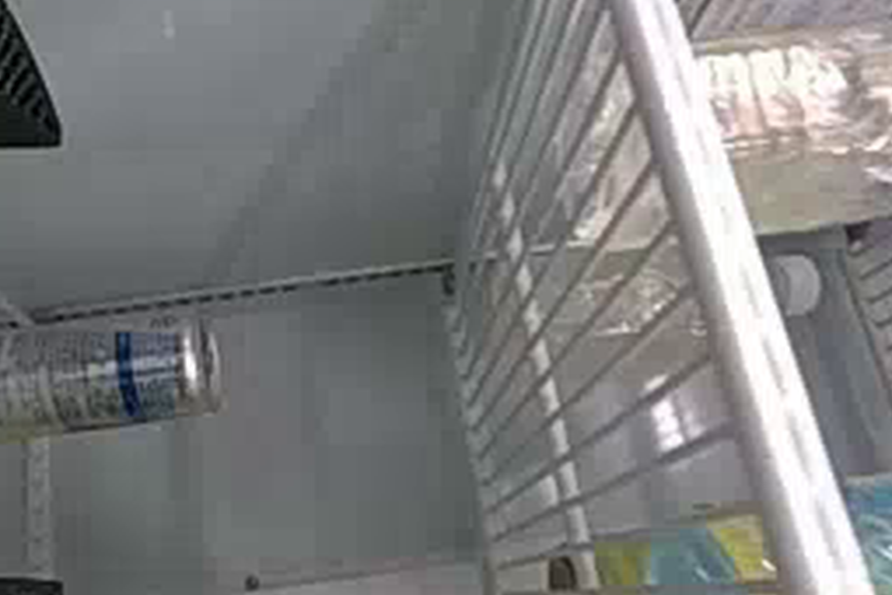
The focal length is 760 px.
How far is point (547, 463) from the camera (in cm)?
33.3
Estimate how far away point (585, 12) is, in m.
0.214
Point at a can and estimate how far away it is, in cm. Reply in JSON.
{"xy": [43, 383], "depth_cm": 34.0}
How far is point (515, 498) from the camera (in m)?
0.404
